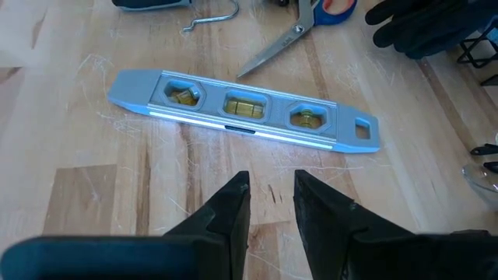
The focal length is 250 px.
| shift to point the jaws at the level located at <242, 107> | 0.015 metres to the left, 0.005 metres up |
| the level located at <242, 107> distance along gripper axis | 0.112 metres |
